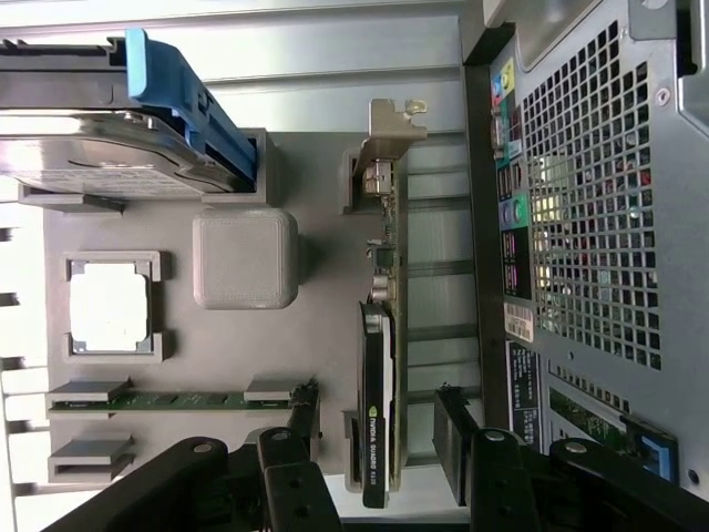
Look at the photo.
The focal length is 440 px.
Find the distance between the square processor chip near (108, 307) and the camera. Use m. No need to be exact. The camera is 0.25 m from the square processor chip near (108, 307).
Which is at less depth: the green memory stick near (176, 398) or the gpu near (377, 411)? The gpu, by the look of it.
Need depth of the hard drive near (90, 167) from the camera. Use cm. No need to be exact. 16 cm or so.
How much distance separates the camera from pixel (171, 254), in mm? It's roughly 261 mm from the lens.
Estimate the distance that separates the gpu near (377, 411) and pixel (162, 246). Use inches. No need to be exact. It comes to 6 in.
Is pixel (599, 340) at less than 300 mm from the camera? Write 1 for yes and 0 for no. 1
